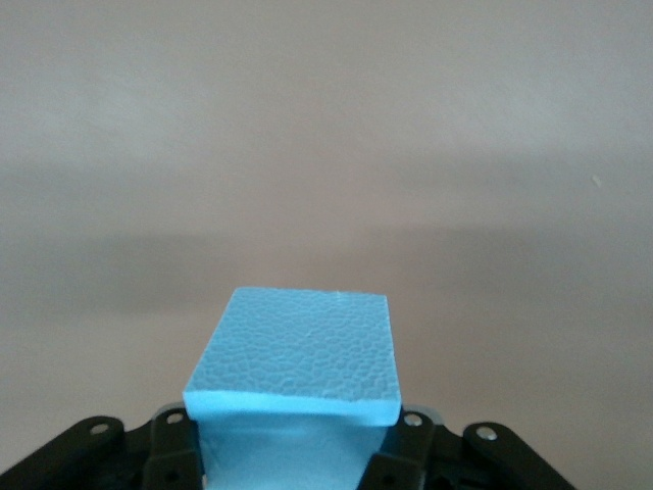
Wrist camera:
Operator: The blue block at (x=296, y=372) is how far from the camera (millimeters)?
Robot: About 125 mm.
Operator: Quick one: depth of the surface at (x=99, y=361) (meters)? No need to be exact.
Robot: About 0.41 m.
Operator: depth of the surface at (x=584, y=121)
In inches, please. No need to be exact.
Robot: About 14 in.
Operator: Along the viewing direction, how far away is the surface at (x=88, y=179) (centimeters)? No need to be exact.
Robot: About 37 cm.
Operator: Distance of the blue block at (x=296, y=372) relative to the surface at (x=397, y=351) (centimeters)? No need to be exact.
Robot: About 32 cm.
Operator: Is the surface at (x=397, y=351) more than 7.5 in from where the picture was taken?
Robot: Yep.
